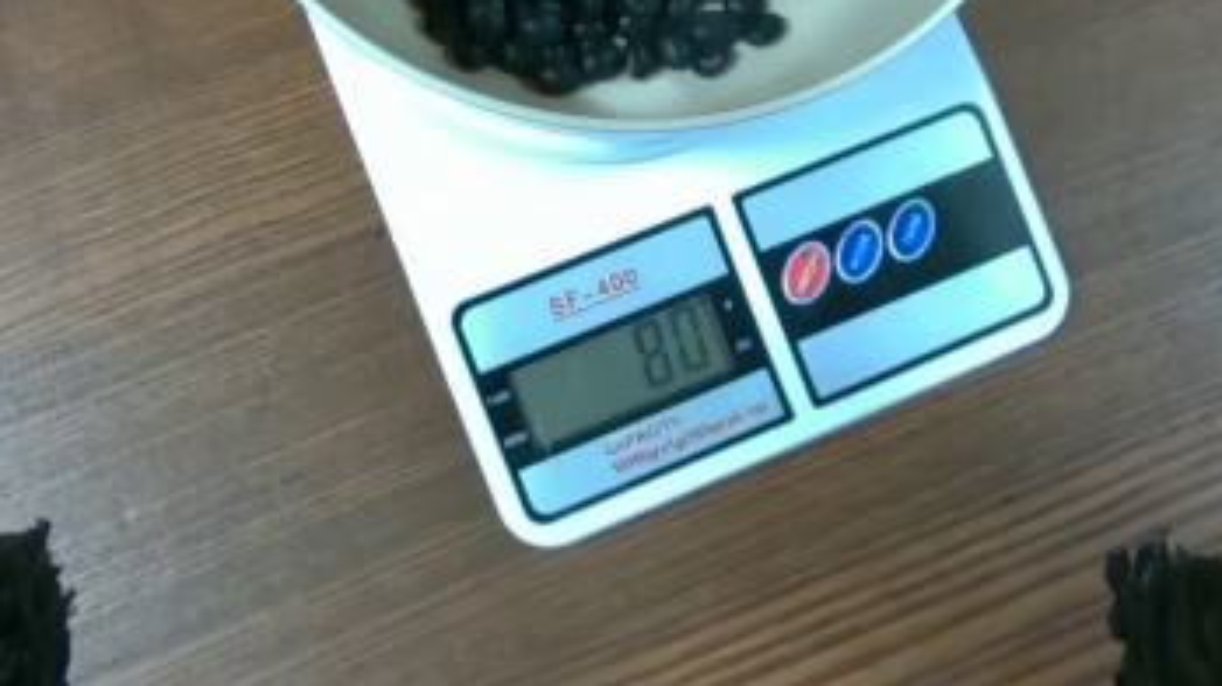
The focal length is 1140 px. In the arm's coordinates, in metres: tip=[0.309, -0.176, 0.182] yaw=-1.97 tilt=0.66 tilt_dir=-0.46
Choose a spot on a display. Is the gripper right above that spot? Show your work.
Display: at (653, 358)
Where the gripper would land: (581, 498)
Gap right in the image ≈ 0.016 m
Gap up in the image ≈ 0.033 m
Image right, in the arm's axes = (cos(yaw), sin(yaw)) = (cos(-1.97), sin(-1.97)) = (-0.389, -0.921)
Image up, in the arm's axes = (-sin(yaw), cos(yaw)) = (0.921, -0.389)
Move = gap right × image right + gap up × image up = 0.016 × (-0.389, -0.921) + 0.033 × (0.921, -0.389) = (0.024, -0.028) m
Target = tip + move = (0.309, -0.176) + (0.024, -0.028) = (0.333, -0.204) m
Distance to move = √(0.024² + (-0.028)²) = 0.037 m
Lined up (within 0.02 m)? 0.037 ≥ 0.02, so no
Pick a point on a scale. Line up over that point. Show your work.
Scale: at (705, 288)
Where the gripper would land: (581, 498)
Gap right in the image ≈ 0.028 m
Gap up in the image ≈ 0.050 m
Image right, in the arm's axes = (cos(yaw), sin(yaw)) = (cos(-1.97), sin(-1.97)) = (-0.389, -0.921)
Image up, in the arm's axes = (-sin(yaw), cos(yaw)) = (0.921, -0.389)
Move = gap right × image right + gap up × image up = 0.028 × (-0.389, -0.921) + 0.050 × (0.921, -0.389) = (0.035, -0.045) m
Target = tip + move = (0.309, -0.176) + (0.035, -0.045) = (0.344, -0.221) m
Distance to move = √(0.035² + (-0.045)²) = 0.057 m
Lined up to begin with (within 0.02 m)? 0.057 ≥ 0.02, so no
